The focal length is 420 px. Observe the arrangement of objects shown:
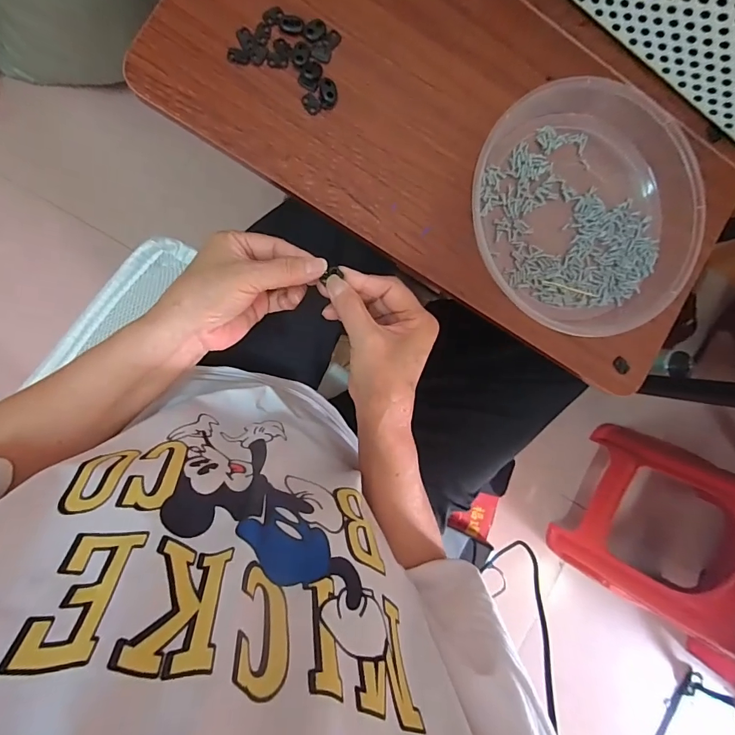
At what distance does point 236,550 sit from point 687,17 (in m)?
0.556

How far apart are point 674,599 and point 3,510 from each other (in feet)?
3.233

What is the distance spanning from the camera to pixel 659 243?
44.3 cm

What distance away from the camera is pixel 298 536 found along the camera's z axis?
0.251 m

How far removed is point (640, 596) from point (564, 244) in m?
0.783

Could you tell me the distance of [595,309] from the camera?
0.439 metres

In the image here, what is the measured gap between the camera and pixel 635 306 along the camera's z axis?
433 millimetres

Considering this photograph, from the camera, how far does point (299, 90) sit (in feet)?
1.224

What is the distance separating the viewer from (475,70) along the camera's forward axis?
15.72 inches

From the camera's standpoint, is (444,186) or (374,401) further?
(444,186)

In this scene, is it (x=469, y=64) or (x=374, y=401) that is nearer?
(x=374, y=401)

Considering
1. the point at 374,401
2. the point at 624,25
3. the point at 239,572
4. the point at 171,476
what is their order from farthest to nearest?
the point at 624,25
the point at 374,401
the point at 171,476
the point at 239,572

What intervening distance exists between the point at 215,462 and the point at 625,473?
941 mm

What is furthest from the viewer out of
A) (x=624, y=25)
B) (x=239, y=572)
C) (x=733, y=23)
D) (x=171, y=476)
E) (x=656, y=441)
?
(x=656, y=441)

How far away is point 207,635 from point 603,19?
1.947 ft

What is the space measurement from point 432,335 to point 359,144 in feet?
0.675

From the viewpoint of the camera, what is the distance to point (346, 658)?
0.663ft

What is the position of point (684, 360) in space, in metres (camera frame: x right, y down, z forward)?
(0.594, -0.015, 0.811)

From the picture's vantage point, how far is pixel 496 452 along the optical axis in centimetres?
50.9

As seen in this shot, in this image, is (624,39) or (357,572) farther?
(624,39)

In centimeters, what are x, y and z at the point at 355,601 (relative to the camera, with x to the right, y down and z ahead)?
(-0.7, 12.6, 23.4)

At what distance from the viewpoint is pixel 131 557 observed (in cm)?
19.1

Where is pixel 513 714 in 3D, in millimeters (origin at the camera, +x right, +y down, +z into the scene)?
(74, 177, 226)
